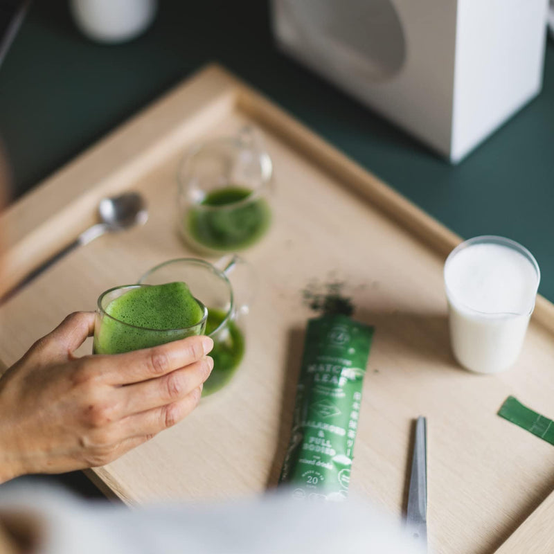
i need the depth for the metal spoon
around 87.0 cm
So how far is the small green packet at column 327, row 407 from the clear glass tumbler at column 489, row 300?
around 11.9 cm
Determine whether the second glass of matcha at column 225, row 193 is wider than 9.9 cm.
no
